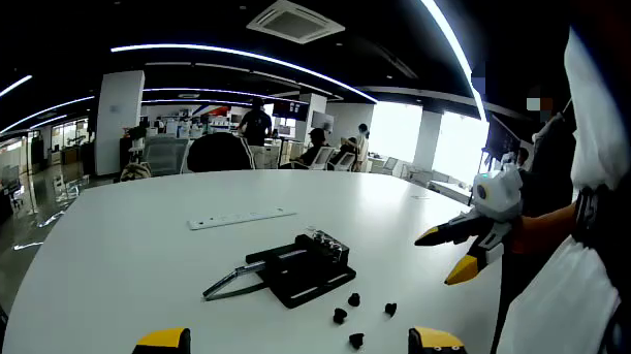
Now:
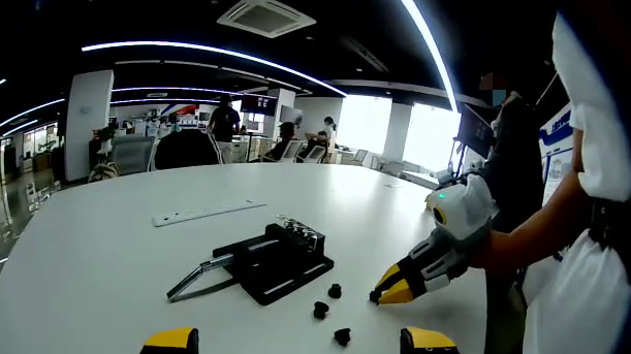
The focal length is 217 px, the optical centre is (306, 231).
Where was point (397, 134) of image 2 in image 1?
[427, 143]
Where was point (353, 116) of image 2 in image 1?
[384, 122]
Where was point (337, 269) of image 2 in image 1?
[357, 280]
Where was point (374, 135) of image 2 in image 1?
[404, 143]
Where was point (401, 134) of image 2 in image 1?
[431, 143]
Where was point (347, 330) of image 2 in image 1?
[361, 335]
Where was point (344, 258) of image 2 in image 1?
[365, 269]
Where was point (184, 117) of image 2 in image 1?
[216, 118]
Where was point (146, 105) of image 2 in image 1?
[177, 105]
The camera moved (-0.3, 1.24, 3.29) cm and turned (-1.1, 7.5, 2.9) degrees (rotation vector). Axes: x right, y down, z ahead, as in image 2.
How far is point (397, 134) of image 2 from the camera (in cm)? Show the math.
In image 1: (427, 143)
Lens distortion: too large to triangulate
Depth ≈ 499.8 cm
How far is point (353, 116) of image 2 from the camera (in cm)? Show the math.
In image 1: (384, 122)
Lens distortion: too large to triangulate
Depth ≈ 573.2 cm
